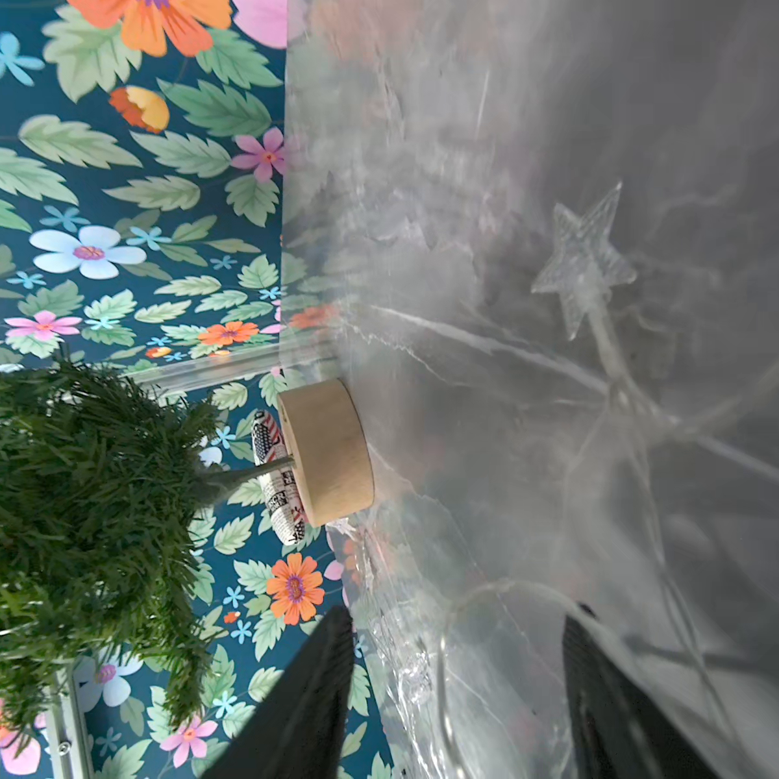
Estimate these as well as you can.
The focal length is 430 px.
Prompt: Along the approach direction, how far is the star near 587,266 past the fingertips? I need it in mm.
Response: Roughly 45 mm

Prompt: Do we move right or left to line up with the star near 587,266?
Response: Right

